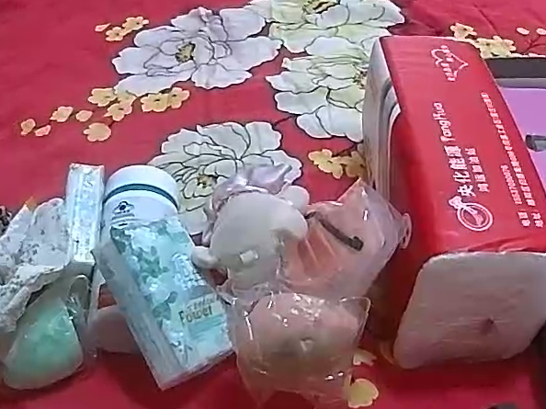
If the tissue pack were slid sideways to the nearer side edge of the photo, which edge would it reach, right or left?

left

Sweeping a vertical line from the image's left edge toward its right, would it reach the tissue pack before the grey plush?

yes

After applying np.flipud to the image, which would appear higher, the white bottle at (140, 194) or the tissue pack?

the tissue pack

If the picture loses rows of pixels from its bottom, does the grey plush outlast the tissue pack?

yes

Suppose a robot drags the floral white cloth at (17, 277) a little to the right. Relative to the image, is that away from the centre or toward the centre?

toward the centre

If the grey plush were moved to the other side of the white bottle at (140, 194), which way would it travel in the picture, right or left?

left

